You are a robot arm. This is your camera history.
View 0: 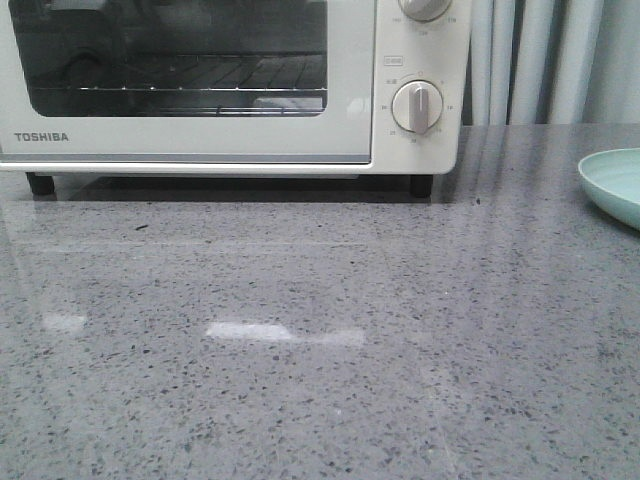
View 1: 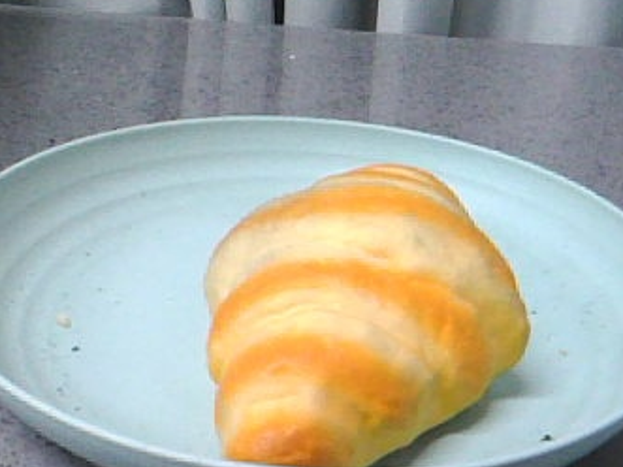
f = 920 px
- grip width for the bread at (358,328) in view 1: 3 in
